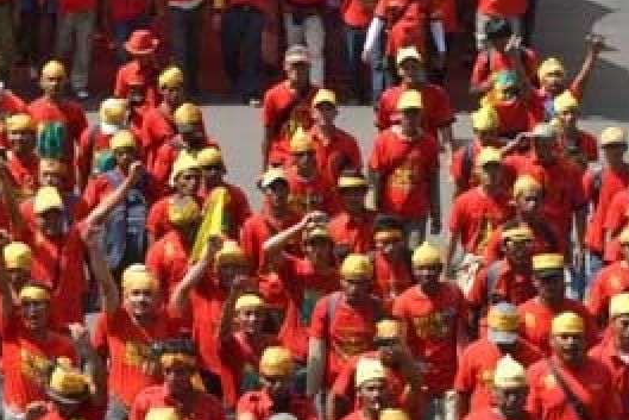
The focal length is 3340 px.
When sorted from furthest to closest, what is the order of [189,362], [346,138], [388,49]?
[388,49]
[346,138]
[189,362]

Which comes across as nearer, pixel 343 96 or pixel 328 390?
pixel 328 390

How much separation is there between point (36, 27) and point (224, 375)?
9.81 m

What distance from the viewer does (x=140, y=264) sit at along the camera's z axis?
55.8 feet

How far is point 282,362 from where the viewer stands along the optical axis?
14553 mm

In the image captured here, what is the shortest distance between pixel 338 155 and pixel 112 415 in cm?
343

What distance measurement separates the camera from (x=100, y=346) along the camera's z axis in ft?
50.9

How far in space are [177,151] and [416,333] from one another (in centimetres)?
317

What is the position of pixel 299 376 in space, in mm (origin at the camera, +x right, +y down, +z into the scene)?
(-73, 783, 15747)

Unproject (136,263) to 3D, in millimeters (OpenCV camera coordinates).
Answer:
(-958, 288, 17949)

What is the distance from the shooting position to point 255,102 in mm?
24486

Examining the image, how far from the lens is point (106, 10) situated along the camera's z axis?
24.8 m

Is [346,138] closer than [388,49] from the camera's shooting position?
Yes

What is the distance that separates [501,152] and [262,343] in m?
2.97

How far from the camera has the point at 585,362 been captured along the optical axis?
1485 cm

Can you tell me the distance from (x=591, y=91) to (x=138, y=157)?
7.76 metres

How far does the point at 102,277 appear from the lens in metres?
15.9

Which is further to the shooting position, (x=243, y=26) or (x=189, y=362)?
(x=243, y=26)

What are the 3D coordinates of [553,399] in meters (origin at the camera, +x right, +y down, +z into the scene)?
(1.05, 0.83, 14.75)

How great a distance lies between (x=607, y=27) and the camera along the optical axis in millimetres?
27586

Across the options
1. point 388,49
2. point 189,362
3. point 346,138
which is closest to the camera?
point 189,362

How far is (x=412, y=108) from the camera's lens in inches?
732

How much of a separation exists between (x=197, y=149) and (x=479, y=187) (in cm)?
156
